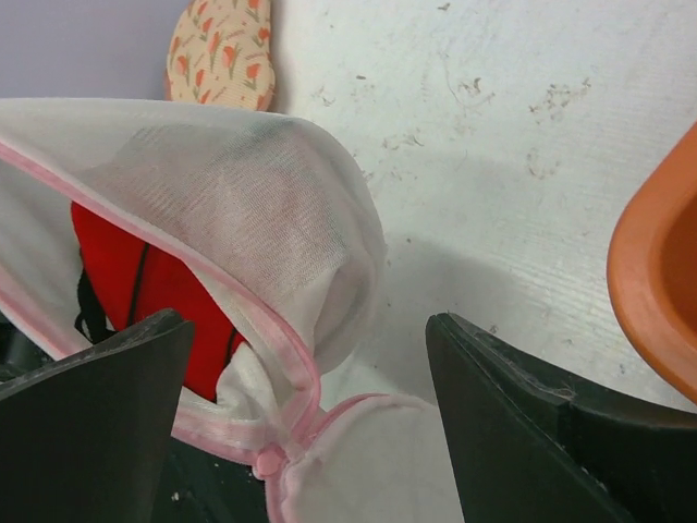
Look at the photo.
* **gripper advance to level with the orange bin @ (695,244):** 3 centimetres
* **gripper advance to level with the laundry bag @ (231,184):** 8 centimetres
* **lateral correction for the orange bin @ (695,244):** Right
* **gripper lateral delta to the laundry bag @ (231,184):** Left 3 centimetres
